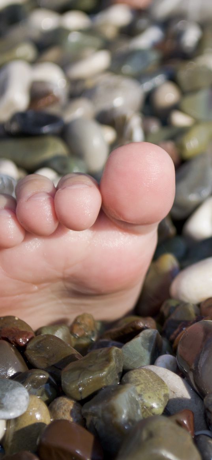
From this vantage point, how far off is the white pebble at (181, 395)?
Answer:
0.200 m
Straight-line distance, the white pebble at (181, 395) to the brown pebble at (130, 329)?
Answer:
0.033 m
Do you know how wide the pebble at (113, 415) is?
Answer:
0.016 m
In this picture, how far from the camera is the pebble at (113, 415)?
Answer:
0.183 m
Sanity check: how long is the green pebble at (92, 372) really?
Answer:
0.017 m
